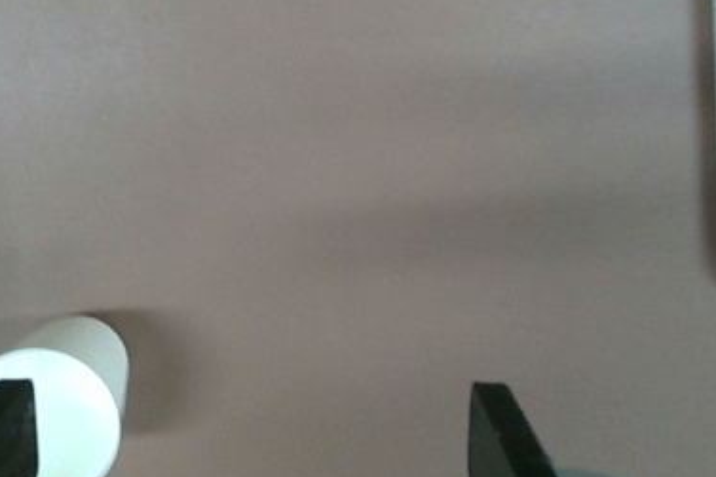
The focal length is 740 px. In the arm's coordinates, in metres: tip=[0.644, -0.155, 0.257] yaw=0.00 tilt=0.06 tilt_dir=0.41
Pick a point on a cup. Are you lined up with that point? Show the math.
Cup: at (75, 362)
Going straight down, the gripper lands at: (255, 223)
Offset right in the image ≈ -0.084 m
Offset up in the image ≈ -0.049 m
Image right, in the arm's axes = (cos(yaw), sin(yaw)) = (cos(0.00), sin(0.00)) = (1.000, 0.000)
Image up, in the arm's axes = (-sin(yaw), cos(yaw)) = (0.000, 1.000)
Move = offset right · image right + offset up · image up = -0.084 · (1.000, 0.000) + (-0.049) · (0.000, 1.000) = (-0.084, -0.049) m
Target = tip + move = (0.644, -0.155) + (-0.084, -0.049) = (0.560, -0.204) m
Distance to move = √((-0.084)² + (-0.049)²) = 0.097 m
Lined up (within 0.02 m)? 0.097 ≥ 0.02, so no
